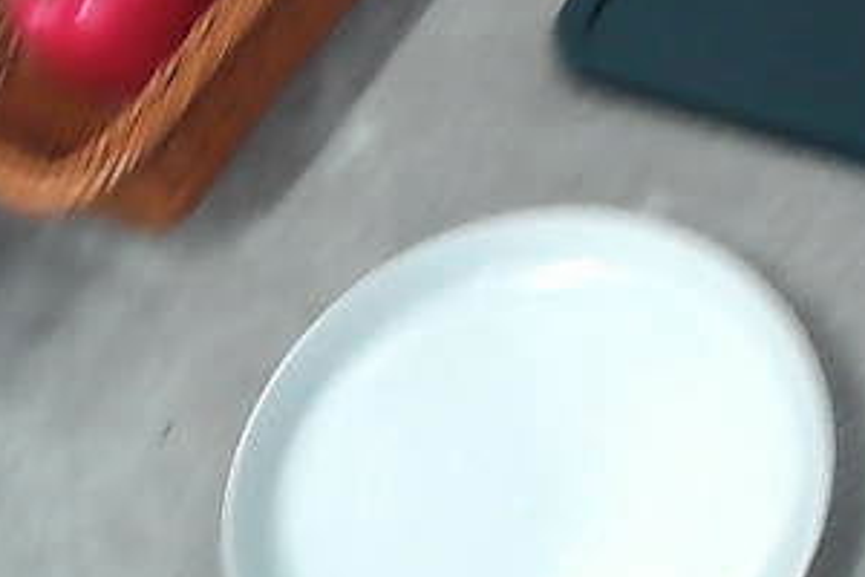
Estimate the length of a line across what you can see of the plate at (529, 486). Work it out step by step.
Real span ≈ 18.5 cm
Opposite edges: (236, 452), (820, 527)
Apparent span = √((820 − 236)² + (527 − 452)²) = 589 px
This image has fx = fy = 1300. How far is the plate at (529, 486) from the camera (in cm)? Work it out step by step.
Depth = focal length × real span ÷ apparent span = 1300 × 18.5 ÷ 589 = 40.8 cm
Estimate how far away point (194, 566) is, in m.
0.435
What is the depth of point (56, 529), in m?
0.465
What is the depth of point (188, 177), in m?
0.499
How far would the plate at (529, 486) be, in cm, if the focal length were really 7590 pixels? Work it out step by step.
Depth = focal length × real span ÷ apparent span = 7590 × 18.5 ÷ 589 = 238.4 cm
